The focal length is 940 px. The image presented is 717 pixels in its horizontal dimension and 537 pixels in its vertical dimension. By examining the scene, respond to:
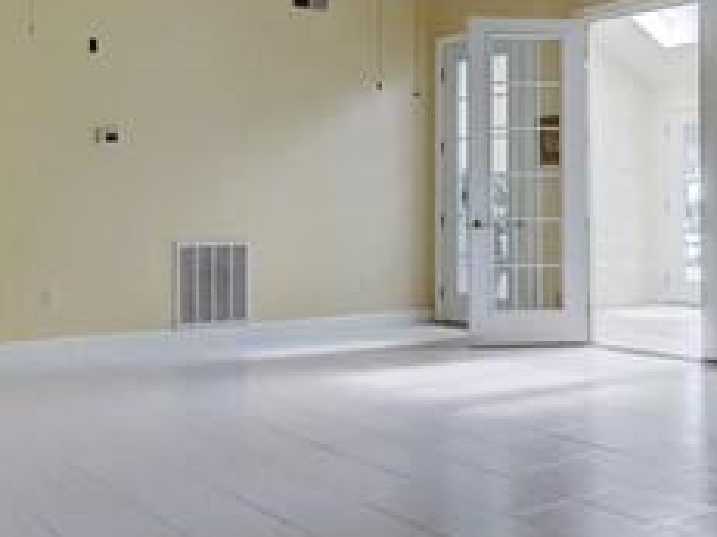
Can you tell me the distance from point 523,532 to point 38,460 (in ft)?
6.54

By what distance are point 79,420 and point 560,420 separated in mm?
2394

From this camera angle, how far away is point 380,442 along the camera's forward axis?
442 cm

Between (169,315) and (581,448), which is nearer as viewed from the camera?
(581,448)

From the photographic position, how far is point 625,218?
409 inches

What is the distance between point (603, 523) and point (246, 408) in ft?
7.04

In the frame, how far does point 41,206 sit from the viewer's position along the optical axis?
20.3 ft

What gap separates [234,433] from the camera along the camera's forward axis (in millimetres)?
4514

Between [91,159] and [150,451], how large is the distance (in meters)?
2.88

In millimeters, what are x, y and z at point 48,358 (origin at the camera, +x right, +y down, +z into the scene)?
(-2096, 602, 6186)

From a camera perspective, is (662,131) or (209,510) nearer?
(209,510)

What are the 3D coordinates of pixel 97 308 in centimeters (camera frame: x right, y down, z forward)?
(-185, 28, 650)

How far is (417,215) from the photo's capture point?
8.24 meters

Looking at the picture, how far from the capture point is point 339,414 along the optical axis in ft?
16.2

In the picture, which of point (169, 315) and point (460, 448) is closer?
point (460, 448)

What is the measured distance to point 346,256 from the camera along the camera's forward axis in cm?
784

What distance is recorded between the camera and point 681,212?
34.0 ft

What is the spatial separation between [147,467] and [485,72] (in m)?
4.31

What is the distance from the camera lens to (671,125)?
408 inches

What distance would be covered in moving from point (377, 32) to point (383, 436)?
14.3 ft

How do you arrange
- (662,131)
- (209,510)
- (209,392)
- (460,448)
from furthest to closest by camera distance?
(662,131) → (209,392) → (460,448) → (209,510)

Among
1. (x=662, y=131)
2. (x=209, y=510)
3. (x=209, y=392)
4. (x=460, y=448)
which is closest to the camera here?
(x=209, y=510)

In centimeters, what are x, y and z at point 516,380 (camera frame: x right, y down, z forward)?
(92, 66, 596)
